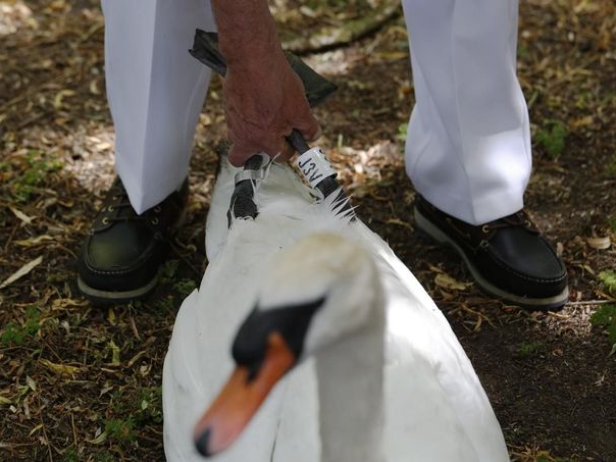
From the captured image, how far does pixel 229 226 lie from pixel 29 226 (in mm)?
1077

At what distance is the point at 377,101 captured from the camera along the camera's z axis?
3747 millimetres

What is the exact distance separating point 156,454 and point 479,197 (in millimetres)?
1188

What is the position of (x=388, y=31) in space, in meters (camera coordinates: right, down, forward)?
(0.36, -0.90, 4.18)

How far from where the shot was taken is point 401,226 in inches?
123

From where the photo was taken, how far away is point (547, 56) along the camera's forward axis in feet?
13.1

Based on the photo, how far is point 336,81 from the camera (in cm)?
385

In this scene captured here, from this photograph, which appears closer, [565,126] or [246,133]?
[246,133]

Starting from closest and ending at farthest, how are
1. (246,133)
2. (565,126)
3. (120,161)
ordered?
(246,133), (120,161), (565,126)

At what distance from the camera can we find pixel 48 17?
427cm

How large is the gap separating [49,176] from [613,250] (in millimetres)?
1950

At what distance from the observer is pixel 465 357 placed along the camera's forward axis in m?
2.13

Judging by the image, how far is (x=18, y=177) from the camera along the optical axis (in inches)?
130

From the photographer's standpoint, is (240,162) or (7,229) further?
(7,229)

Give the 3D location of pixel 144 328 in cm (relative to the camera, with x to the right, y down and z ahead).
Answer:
(-49, 29, 275)

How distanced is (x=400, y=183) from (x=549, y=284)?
761 millimetres

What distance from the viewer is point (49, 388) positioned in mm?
2547

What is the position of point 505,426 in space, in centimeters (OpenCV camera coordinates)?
(51, 51, 243)

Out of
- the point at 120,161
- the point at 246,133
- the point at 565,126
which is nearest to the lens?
the point at 246,133

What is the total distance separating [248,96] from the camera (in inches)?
88.8

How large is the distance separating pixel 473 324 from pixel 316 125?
2.68 feet

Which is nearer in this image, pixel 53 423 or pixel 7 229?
pixel 53 423

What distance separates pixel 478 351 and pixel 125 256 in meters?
1.09
